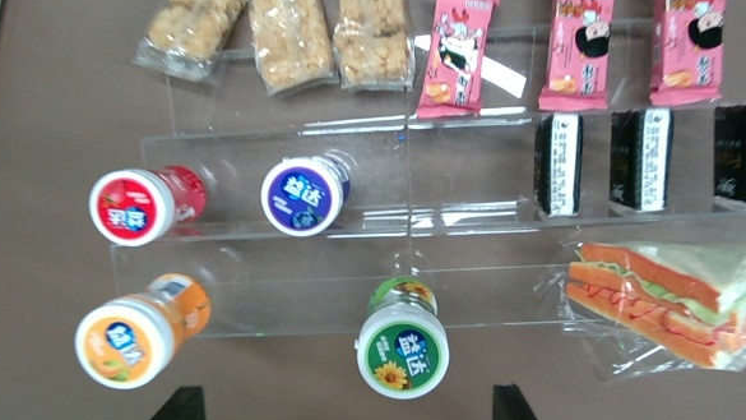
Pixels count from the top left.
Input: x, y, z in centimetres of the green gum relative to the camera (x forward, y left, z up)?
Output: 29.0, -1.1, -7.4
Input: In the camera frame (x forward, y left, z up), what are the coordinates of the wrapped sandwich if the origin is placed at the point where the gripper's fingertips meet? Use centimetres.
Output: 12.4, -17.4, 0.9
